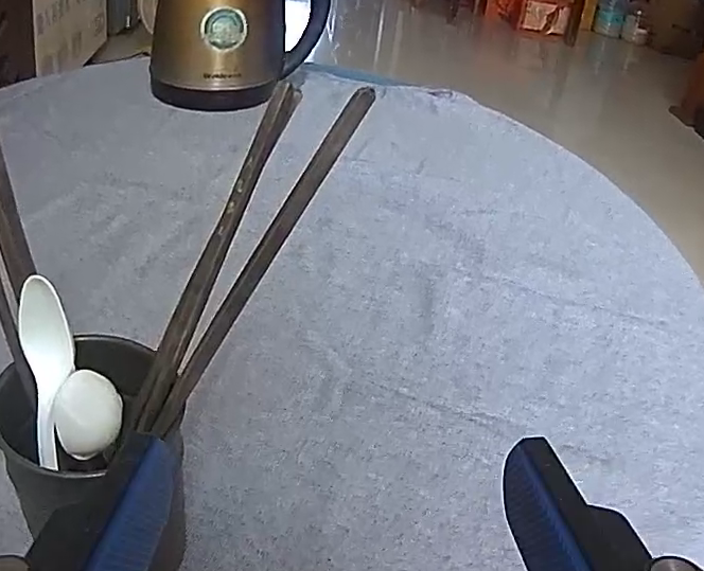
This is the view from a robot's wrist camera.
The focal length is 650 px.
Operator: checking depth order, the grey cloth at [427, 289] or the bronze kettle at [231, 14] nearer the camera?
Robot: grey cloth
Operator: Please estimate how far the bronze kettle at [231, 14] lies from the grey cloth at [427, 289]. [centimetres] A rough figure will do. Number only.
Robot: 39
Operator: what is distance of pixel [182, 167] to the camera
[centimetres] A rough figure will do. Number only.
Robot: 60
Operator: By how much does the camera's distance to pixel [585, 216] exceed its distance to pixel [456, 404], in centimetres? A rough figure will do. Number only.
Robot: 23
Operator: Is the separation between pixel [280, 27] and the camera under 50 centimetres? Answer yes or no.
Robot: no
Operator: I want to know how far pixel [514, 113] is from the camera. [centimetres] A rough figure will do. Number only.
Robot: 259
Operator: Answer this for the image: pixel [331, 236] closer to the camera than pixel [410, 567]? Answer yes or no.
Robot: no
